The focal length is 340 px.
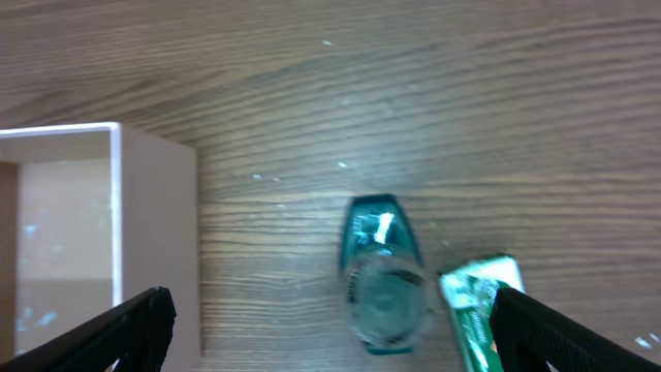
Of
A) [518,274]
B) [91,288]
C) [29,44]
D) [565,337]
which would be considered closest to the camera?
[565,337]

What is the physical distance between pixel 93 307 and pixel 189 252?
11.7 cm

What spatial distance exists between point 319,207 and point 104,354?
22.4 centimetres

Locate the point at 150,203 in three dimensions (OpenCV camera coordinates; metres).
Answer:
(-0.123, 0.013, 0.231)

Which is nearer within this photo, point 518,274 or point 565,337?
point 565,337

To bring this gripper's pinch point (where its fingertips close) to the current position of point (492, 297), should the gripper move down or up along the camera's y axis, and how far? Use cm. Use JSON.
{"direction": "down", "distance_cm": 4.7}

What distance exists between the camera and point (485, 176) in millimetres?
275

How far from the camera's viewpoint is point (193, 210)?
0.292 meters

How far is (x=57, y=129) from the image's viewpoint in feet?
0.699

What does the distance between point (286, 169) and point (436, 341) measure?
18.9cm

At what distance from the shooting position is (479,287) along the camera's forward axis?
24.4cm

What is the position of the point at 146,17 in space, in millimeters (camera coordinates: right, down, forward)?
(-175, -162, 321)

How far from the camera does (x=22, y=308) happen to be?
1.029ft

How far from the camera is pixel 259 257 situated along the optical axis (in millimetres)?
292

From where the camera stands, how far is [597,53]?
0.889 ft

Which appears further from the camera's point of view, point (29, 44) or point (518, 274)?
point (29, 44)

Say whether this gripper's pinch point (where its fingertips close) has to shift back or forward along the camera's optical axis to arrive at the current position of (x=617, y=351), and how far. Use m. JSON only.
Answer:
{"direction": "back", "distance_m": 0.036}

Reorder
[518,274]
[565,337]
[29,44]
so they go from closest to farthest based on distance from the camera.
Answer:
[565,337], [518,274], [29,44]

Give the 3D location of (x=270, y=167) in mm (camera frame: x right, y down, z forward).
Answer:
(-51, -15, 296)

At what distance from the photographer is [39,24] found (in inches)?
13.18

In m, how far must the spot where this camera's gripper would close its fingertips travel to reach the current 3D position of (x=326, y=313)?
0.201

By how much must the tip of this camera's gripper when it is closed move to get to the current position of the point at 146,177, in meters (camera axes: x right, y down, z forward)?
(-0.124, -0.040, 0.133)

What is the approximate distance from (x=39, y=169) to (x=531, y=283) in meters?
0.454

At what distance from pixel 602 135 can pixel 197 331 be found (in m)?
0.373

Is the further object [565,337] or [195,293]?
[195,293]

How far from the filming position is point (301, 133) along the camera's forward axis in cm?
29.5

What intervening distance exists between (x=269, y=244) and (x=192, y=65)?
0.593ft
